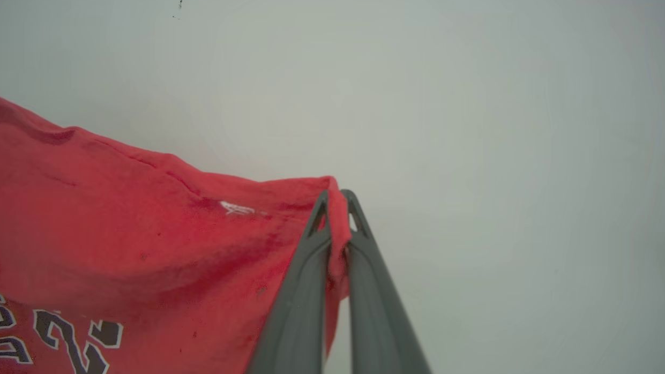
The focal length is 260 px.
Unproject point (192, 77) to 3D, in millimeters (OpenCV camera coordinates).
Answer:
(-192, -150, 353)

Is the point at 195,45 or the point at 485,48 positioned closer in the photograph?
the point at 485,48

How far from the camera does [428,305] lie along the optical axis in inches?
13.67

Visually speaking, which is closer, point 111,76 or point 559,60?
point 559,60

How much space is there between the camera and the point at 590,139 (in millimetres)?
297

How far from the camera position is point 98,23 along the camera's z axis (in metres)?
0.324

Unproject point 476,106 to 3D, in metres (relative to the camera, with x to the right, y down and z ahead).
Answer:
(0.179, -0.100, 0.321)

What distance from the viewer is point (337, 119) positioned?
345mm

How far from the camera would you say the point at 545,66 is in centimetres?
30.0

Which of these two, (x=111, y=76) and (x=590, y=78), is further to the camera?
(x=111, y=76)

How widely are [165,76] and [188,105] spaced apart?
4.8cm

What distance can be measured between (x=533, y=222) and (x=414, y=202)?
14.7cm

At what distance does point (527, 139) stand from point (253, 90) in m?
0.356

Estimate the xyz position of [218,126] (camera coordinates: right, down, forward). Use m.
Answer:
(-0.158, -0.084, 0.361)

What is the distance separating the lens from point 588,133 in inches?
11.70

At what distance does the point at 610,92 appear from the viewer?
288 millimetres

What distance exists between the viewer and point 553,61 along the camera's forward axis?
0.297 meters

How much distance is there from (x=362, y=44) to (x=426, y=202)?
0.723 ft

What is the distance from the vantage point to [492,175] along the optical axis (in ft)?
1.060

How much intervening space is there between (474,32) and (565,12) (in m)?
0.107

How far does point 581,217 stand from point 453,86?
22.6 cm
